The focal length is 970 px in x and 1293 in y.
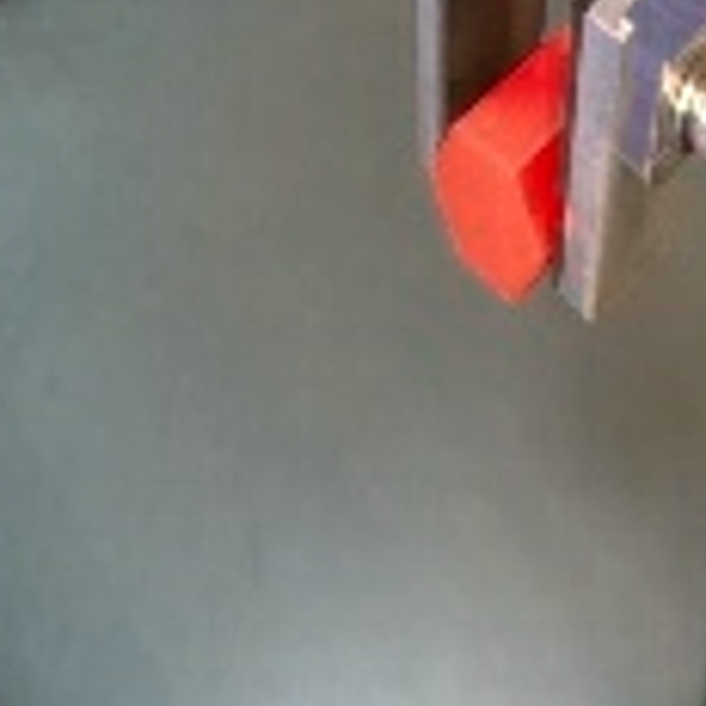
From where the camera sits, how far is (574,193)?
5.19 inches

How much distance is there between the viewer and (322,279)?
0.856 ft

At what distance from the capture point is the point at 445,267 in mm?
253

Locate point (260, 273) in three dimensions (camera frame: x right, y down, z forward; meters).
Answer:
(-0.024, -0.016, 0.267)

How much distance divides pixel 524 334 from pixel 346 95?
8.0 centimetres

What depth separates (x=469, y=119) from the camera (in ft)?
0.475

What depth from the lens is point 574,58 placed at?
0.399ft

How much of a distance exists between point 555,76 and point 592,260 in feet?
0.085

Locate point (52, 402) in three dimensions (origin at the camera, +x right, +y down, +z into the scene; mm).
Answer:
(-80, 10, 270)

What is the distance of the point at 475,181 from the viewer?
0.146 meters

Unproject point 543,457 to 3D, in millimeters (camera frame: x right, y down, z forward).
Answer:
(46, 19, 227)

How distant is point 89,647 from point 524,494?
0.109m

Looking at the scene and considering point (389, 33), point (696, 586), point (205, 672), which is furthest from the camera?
point (389, 33)

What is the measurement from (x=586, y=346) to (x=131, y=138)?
14.5 cm

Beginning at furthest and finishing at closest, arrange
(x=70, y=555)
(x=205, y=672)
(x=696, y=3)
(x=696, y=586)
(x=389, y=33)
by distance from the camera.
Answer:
(x=389, y=33) → (x=70, y=555) → (x=205, y=672) → (x=696, y=586) → (x=696, y=3)

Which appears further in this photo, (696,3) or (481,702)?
(481,702)

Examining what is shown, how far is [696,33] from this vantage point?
108mm

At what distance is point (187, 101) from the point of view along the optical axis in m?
0.295

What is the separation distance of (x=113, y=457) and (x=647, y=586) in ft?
0.452

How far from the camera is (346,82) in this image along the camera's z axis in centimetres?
28.2

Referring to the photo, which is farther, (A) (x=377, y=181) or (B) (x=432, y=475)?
(A) (x=377, y=181)

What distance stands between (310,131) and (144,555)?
0.099 m

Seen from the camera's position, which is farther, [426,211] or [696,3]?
[426,211]
